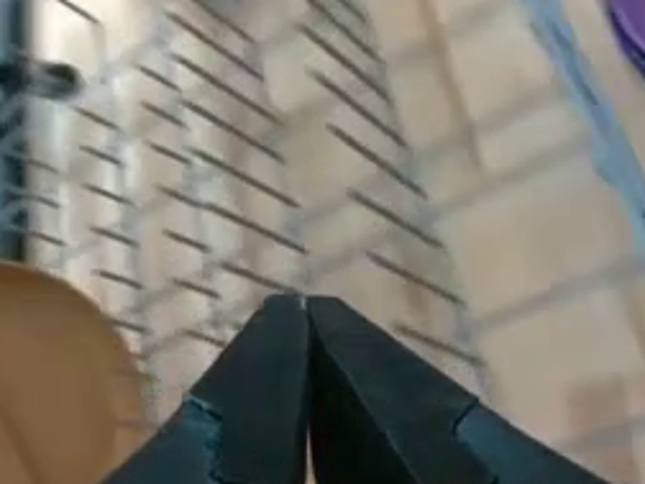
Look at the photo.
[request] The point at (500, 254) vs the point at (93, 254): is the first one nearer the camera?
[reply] yes
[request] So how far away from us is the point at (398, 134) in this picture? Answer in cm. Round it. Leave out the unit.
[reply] 53
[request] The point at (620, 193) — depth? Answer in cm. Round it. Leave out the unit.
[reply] 44
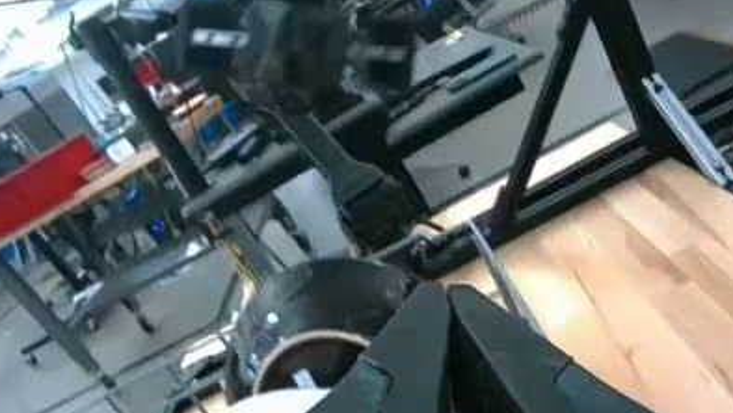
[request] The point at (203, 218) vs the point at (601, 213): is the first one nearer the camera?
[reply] no
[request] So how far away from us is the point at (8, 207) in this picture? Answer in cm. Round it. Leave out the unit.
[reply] 274
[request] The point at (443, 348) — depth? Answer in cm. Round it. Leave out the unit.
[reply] 8
